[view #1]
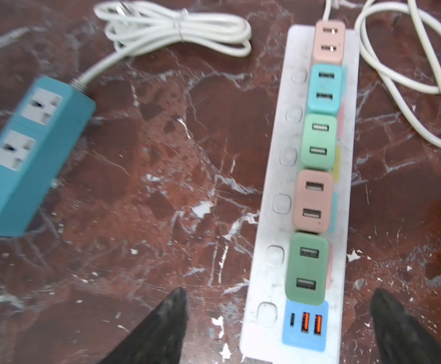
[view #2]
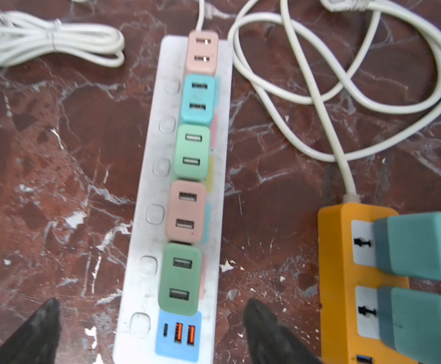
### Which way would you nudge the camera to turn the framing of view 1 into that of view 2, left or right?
Right

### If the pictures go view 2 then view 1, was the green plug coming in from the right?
No

